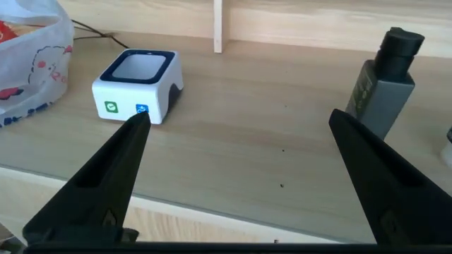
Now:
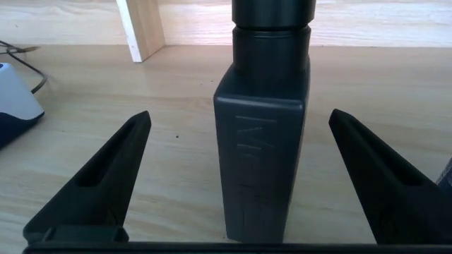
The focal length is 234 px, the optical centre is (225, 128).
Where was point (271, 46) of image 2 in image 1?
[403, 64]
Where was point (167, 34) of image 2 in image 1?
[232, 32]
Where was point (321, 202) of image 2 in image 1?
[384, 139]
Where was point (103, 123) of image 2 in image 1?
[229, 95]
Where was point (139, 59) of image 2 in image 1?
[220, 51]
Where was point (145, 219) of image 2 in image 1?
[296, 144]
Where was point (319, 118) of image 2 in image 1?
hidden
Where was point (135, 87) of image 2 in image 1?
[231, 72]
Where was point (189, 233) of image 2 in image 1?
[323, 149]
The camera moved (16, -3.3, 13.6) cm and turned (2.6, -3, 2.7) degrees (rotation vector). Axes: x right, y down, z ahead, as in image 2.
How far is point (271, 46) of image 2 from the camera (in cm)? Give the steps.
Match in image 1: (403, 64)
Lens distortion: small
With the camera's turn undone = (403, 64) rotated by (-2.6, 3, -2.7) degrees = (418, 64)
Disparity in x = 418 - 271 = 147 px
Pixels from centre = 418 - 225 = 193 px
Depth = (focal length * move right - pixels from centre * move ahead) / disparity = (234 * 16 - 193 * 13.6) / 147 = (3744 - 2624.8) / 147 = 1119.2 / 147 = 7.6 cm
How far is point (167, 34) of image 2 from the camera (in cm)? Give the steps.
Match in image 1: (232, 32)
Lens distortion: small
With the camera's turn undone = (232, 32) rotated by (-2.6, 3, -2.7) degrees = (240, 43)
Disparity in x = 240 - 167 = 73 px
Pixels from centre = 240 - 225 = 15 px
Depth = (focal length * move right - pixels from centre * move ahead) / disparity = (234 * 16 - 15 * 13.6) / 73 = (3744 - 204) / 73 = 3540 / 73 = 48.5 cm
